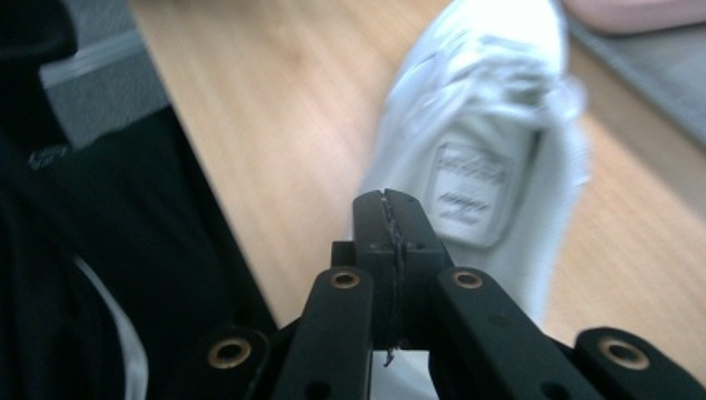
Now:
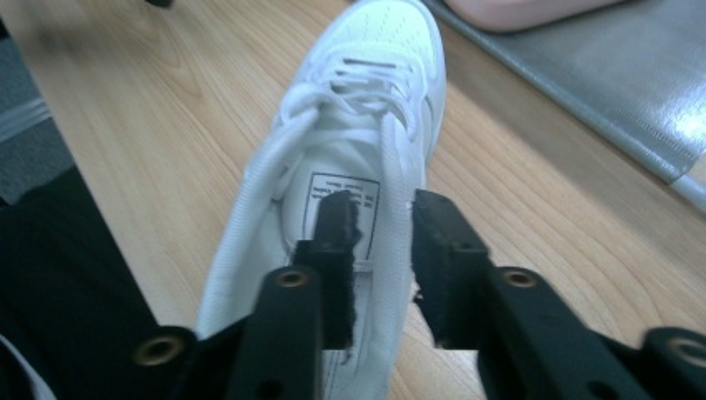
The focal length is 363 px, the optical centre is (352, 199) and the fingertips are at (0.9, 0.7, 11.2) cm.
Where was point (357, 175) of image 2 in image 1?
[491, 150]
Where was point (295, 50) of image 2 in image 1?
[398, 24]
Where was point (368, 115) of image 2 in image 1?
[510, 94]
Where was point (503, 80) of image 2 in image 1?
[608, 83]
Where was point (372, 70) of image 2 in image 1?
[511, 50]
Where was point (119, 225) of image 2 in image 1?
[218, 174]
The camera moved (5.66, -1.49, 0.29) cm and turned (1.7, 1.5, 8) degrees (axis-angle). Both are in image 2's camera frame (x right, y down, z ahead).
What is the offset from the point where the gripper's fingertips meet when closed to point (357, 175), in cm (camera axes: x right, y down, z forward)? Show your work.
Same point in image 1: (491, 150)
Lens distortion: small
Corrected for the turn = (491, 150) rotated by (-1.7, -1.5, -8) degrees = (472, 143)
Parallax in x = 472 - 357 = 115 px
Pixels from centre = 472 - 352 = 120 px
Depth = (focal length * move right - pixels from centre * move ahead) / parallax = (363 * 5.66 - 120 * 0.29) / 115 = (2054.58 - 34.8) / 115 = 2019.78 / 115 = 17.6 cm
Right of the camera = (x - centre x) * depth / focal length = (357 - 352) * 17.6 / 363 = 0.2 cm
Down from the camera = (y - centre y) * depth / focal length = (175 - 199) * 17.6 / 363 = -1.2 cm
Offset = (right, down, depth) - fingertips = (0.2, -1.2, 17.6) - (0.9, 0.7, 11.2) = (-0.7, -1.9, 6.4) cm
Is that point where the fingertips would close? no
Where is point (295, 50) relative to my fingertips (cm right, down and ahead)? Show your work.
Same point in image 1: (398, 24)
Lens distortion: small
Corrected for the turn = (398, 24) rotated by (-1.7, -1.5, -8) degrees = (364, 33)
Parallax in x = 364 - 295 = 69 px
Pixels from centre = 364 - 352 = 12 px
Depth = (focal length * move right - pixels from centre * move ahead) / parallax = (363 * 5.66 - 12 * 0.29) / 69 = (2054.58 - 3.48) / 69 = 2051.1 / 69 = 29.7 cm
Right of the camera = (x - centre x) * depth / focal length = (295 - 352) * 29.7 / 363 = -4.7 cm
Down from the camera = (y - centre y) * depth / focal length = (50 - 199) * 29.7 / 363 = -12.2 cm
Offset = (right, down, depth) - fingertips = (-4.7, -12.2, 29.7) - (0.9, 0.7, 11.2) = (-5.6, -12.9, 18.5) cm
Is that point where the fingertips would close? no
